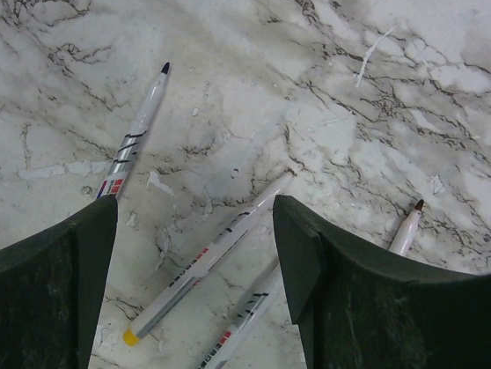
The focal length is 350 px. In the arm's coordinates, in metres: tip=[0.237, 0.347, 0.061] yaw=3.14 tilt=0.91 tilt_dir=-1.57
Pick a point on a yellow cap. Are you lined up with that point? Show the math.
Yellow cap: at (130, 338)
Where the gripper would land if it went straight down: (198, 194)
Gap right in the image ≈ -0.038 m
Gap up in the image ≈ -0.078 m
Image right, in the arm's axes = (cos(yaw), sin(yaw)) = (cos(3.14), sin(3.14)) = (-1.000, 0.002)
Image up, in the arm's axes = (-sin(yaw), cos(yaw)) = (-0.002, -1.000)
Move = gap right * image right + gap up * image up = -0.038 * (-1.000, 0.002) + (-0.078) * (-0.002, -1.000) = (0.038, 0.078) m
Goal = tip + move = (0.237, 0.347) + (0.038, 0.078) = (0.275, 0.425) m
Distance to move = sqrt(0.038^2 + 0.078^2) = 0.087 m
Lined up (within 0.02 m)? 0.087 >= 0.02, so no
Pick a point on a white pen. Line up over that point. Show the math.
White pen: at (201, 267)
Where the gripper would land if it went straight down: (198, 194)
Gap right in the image ≈ 0.001 m
Gap up in the image ≈ -0.040 m
Image right, in the arm's axes = (cos(yaw), sin(yaw)) = (cos(3.14), sin(3.14)) = (-1.000, 0.002)
Image up, in the arm's axes = (-sin(yaw), cos(yaw)) = (-0.002, -1.000)
Move = gap right * image right + gap up * image up = 0.001 * (-1.000, 0.002) + (-0.040) * (-0.002, -1.000) = (-0.001, 0.040) m
Goal = tip + move = (0.237, 0.347) + (-0.001, 0.040) = (0.236, 0.387) m
Distance to move = sqrt((-0.001)^2 + 0.040^2) = 0.040 m
Lined up already (within 0.02 m)? 0.040 >= 0.02, so no
